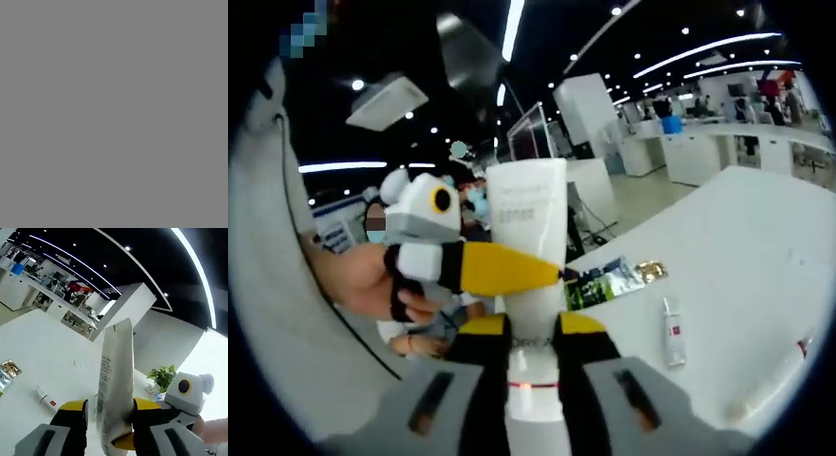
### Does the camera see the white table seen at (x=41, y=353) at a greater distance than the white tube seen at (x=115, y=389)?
yes

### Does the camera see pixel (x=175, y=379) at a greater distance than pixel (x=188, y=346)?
no

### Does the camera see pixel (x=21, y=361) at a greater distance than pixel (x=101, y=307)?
no

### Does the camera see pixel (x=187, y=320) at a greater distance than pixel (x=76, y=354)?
yes

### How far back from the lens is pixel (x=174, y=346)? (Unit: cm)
256.6 cm

